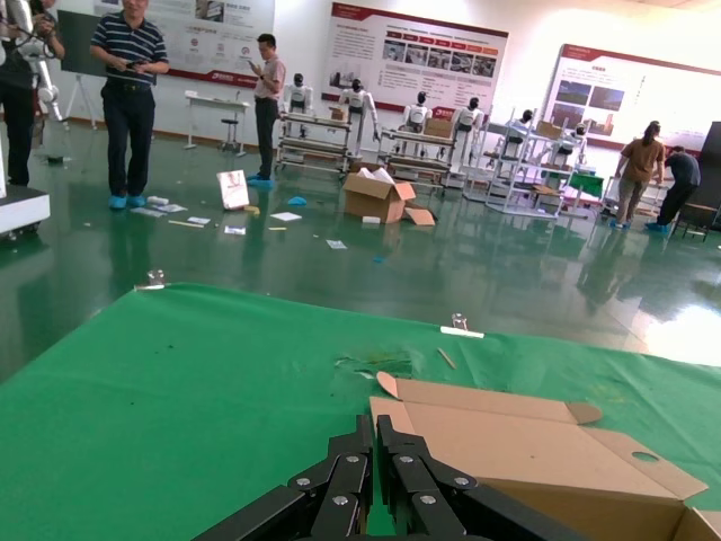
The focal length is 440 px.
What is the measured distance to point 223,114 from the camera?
5.344 meters

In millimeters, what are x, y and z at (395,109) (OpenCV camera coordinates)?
(474, -1946, 5424)

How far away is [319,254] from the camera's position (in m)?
3.057

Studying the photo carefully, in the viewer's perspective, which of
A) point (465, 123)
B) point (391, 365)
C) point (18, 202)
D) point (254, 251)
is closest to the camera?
point (391, 365)

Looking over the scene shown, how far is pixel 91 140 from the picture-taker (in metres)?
4.785

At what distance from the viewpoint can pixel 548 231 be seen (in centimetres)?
474.8

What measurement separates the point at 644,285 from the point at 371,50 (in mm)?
3843

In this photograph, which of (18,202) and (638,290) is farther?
(638,290)

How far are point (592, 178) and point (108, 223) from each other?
528.7 cm

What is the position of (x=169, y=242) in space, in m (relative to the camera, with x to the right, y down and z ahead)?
(-1.178, -0.160, 2.764)

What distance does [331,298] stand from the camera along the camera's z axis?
2.463m

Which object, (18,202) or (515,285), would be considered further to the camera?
(515,285)

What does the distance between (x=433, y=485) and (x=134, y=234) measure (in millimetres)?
3036

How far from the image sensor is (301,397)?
57.9 centimetres

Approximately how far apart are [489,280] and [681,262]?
258.0cm

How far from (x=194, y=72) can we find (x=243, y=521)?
232.54 inches

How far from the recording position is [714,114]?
5165 mm

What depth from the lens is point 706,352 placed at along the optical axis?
252.1 centimetres

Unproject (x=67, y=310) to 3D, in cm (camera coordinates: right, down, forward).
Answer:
(-122.4, 17.8, 184.6)

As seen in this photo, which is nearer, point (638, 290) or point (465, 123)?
point (638, 290)

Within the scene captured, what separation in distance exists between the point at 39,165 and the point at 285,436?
4.416 metres

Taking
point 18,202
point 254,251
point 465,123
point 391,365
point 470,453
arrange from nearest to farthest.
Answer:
point 470,453 < point 391,365 < point 18,202 < point 254,251 < point 465,123

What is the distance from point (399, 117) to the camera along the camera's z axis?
5.408 meters
